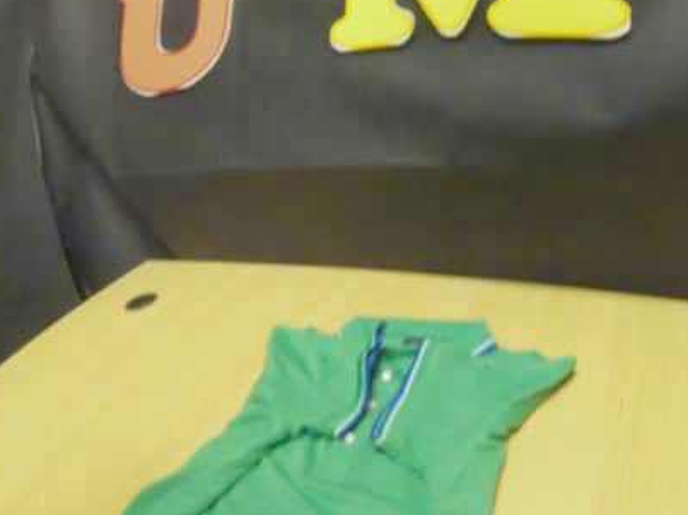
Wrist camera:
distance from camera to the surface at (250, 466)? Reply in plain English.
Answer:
Measured from the camera, the surface at (250, 466) is 40 centimetres away.
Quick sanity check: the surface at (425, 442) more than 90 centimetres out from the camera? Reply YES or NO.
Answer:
NO.
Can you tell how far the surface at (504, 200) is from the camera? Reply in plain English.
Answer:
Looking through the camera, the surface at (504, 200) is about 61 centimetres away.
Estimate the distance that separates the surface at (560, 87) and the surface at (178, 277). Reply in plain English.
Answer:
The surface at (560, 87) and the surface at (178, 277) are 65 centimetres apart.
